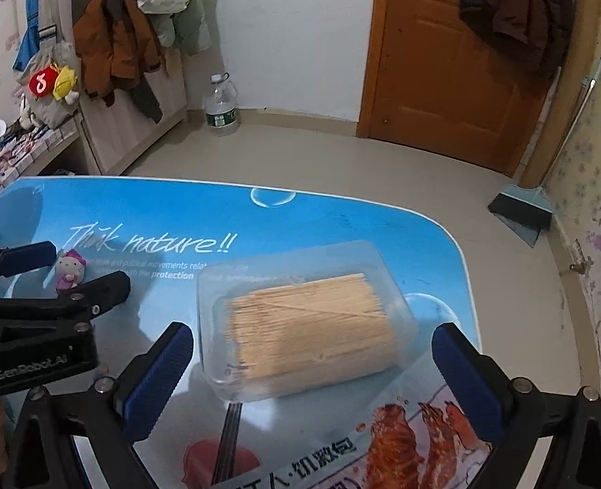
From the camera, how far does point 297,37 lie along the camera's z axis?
3.517ft

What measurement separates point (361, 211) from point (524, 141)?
1503 millimetres

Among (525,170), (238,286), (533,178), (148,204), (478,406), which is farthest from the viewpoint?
(525,170)

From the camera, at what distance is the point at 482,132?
1.132m

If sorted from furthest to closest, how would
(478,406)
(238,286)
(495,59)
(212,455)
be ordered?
(495,59) > (238,286) > (212,455) > (478,406)

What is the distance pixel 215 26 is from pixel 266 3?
29.6 cm

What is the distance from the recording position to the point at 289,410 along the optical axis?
0.112 metres

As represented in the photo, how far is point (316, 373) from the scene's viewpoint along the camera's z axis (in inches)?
4.64

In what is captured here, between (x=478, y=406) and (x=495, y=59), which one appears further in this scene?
(x=495, y=59)

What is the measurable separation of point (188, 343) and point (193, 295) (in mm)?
55

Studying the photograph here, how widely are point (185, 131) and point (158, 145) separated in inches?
7.24

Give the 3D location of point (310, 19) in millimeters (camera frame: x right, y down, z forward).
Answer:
(34, -1014, 987)

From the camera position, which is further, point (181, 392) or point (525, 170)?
point (525, 170)

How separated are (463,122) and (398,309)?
139.0 cm

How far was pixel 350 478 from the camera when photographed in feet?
0.279

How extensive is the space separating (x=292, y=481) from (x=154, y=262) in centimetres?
14.8

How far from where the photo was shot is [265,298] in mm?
145

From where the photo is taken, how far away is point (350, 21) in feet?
3.136

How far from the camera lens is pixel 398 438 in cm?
9.5

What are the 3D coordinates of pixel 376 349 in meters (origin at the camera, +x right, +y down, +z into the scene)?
(0.035, 0.050, 0.124)

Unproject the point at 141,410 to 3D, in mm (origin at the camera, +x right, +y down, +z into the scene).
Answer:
(-46, 48, 63)

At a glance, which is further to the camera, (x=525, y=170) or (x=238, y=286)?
(x=525, y=170)

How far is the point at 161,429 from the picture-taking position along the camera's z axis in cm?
10.1
